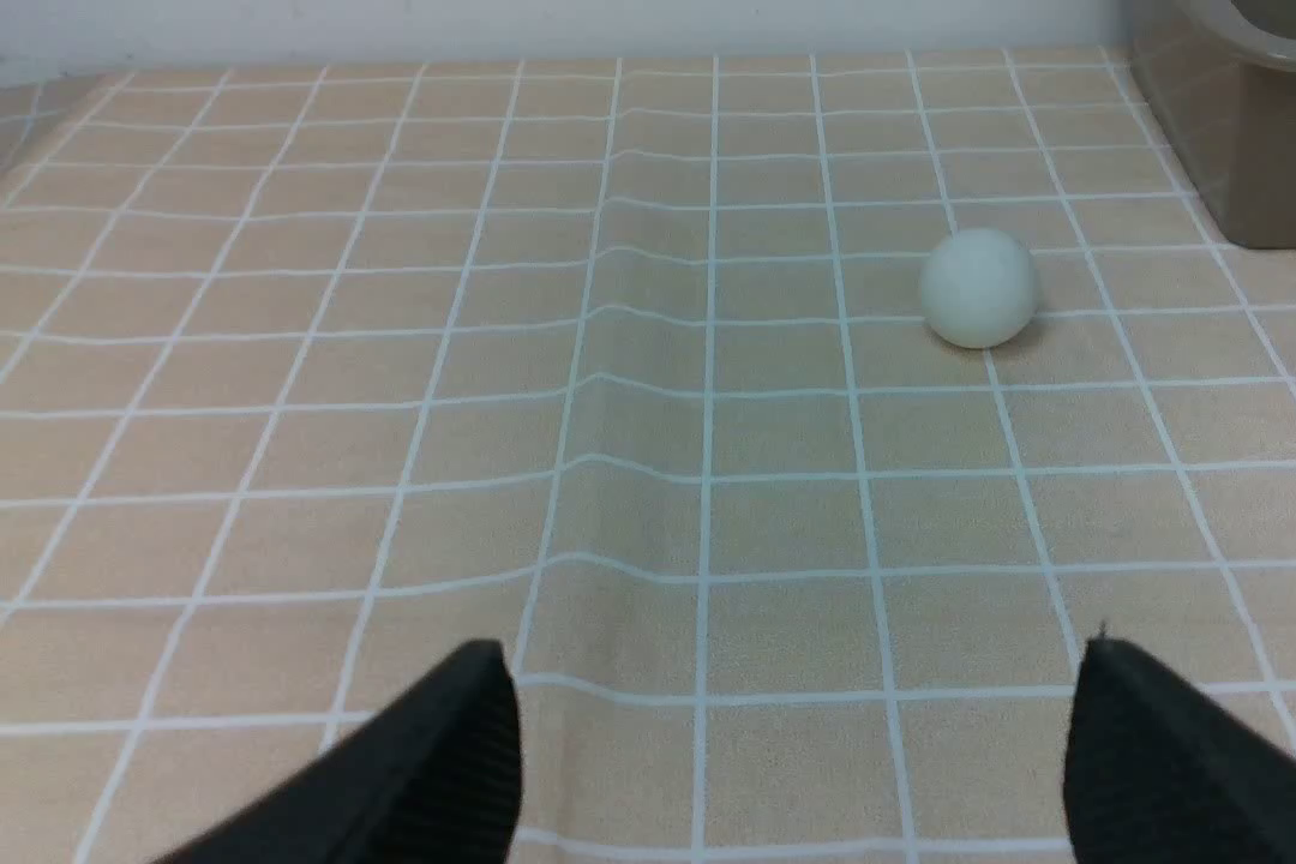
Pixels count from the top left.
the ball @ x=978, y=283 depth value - 35 centimeters.
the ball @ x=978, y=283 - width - 4 centimeters.
